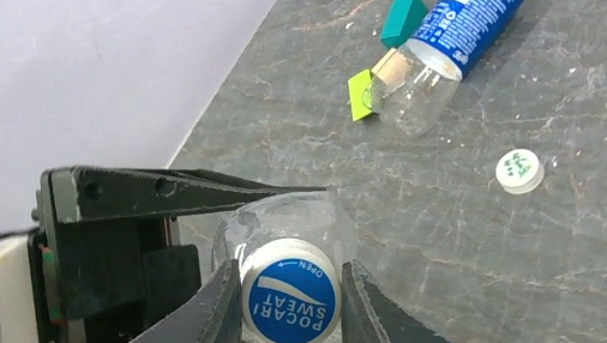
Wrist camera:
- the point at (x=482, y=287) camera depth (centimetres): 34.5
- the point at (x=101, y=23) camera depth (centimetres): 69.6
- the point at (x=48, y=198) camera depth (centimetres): 20.0
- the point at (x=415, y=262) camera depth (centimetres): 38.8
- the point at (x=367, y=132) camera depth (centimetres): 49.1
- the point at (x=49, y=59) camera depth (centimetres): 67.5
